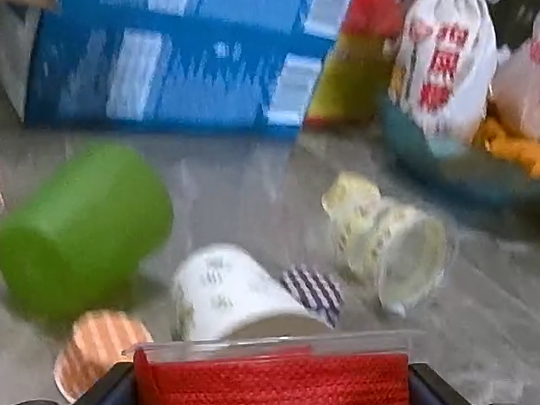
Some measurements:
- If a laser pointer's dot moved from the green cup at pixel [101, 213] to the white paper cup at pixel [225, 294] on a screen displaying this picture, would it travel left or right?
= right
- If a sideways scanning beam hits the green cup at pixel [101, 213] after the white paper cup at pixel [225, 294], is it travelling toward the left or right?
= left
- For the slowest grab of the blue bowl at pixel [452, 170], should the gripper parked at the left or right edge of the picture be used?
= left
